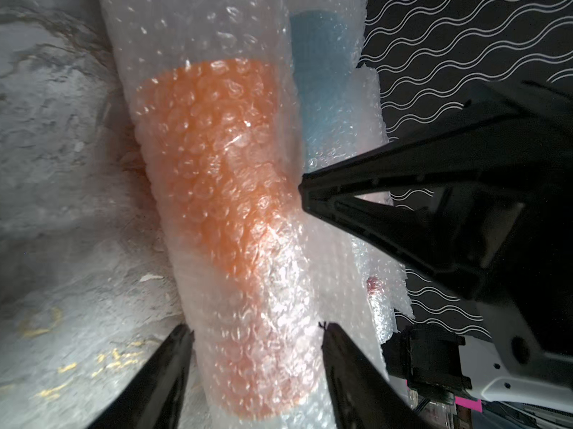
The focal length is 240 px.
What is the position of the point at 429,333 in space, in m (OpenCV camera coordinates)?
(0.223, 0.175, 0.415)

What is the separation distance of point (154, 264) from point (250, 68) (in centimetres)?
11.9

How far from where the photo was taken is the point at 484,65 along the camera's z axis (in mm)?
516

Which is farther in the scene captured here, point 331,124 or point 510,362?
point 331,124

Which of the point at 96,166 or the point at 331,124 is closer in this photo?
the point at 96,166

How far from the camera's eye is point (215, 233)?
11.2 centimetres

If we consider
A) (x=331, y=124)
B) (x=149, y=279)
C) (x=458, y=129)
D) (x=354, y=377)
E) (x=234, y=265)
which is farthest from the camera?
(x=331, y=124)

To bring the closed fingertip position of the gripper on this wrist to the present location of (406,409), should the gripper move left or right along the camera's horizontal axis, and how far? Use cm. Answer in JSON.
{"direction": "right", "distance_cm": 3.9}

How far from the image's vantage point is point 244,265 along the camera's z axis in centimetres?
11.5

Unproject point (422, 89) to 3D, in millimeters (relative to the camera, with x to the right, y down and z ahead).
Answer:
(308, -270, 580)

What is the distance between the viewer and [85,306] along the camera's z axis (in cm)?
11.1

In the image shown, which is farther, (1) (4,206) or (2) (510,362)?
(2) (510,362)

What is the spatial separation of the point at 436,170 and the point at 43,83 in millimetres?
173

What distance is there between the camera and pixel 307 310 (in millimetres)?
136

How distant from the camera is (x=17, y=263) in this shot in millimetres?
91

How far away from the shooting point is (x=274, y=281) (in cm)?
12.3

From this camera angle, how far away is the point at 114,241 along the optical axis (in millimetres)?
123

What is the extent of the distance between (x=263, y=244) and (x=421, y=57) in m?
0.648

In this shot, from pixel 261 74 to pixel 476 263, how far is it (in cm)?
12.2

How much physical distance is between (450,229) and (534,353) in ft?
0.161

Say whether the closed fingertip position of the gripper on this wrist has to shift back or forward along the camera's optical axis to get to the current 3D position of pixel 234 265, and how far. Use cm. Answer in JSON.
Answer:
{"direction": "forward", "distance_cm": 1.8}

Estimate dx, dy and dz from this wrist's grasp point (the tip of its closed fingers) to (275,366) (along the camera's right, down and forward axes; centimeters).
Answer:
(0.4, 2.7, 3.1)

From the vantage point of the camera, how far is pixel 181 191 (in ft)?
0.359

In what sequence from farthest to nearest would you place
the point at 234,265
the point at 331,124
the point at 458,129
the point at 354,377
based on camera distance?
the point at 331,124 → the point at 234,265 → the point at 458,129 → the point at 354,377

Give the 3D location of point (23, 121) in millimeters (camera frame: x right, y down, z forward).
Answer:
(-117, -39, 93)

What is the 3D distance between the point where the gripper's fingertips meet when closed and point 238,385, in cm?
5.0

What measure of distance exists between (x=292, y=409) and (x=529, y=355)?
0.349 ft
